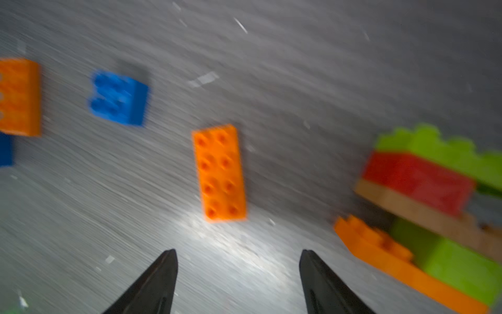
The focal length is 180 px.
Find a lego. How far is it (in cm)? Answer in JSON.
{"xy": [215, 141], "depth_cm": 12.5}
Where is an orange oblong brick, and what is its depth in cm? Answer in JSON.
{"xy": [372, 245], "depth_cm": 9.2}
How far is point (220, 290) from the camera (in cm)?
14.3
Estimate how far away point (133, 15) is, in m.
0.144
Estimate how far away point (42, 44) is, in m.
0.163
